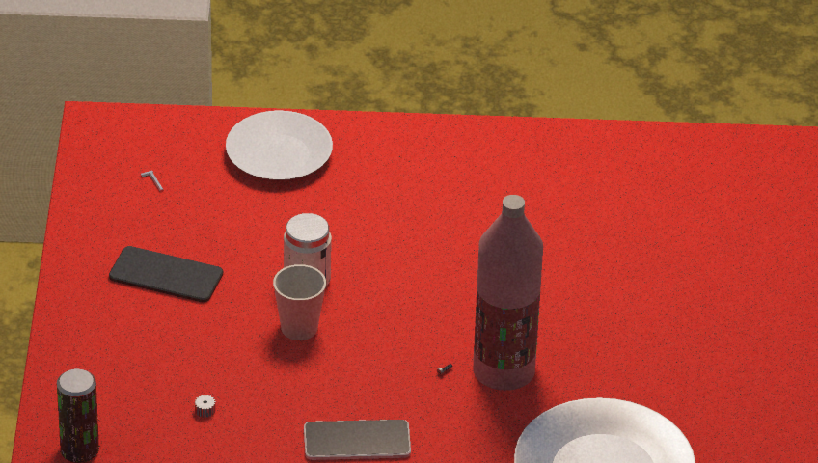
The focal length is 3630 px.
| the can at (77, 416) camera depth | 16.0 feet. |
| the surface at (242, 99) camera range | 22.6 feet. |
| distance camera to the plate at (279, 145) | 17.9 feet. |
| depth of the phone at (357, 439) | 16.3 feet. |
| z offset the surface at (291, 99) from the surface at (320, 427) | 6.2 feet. |
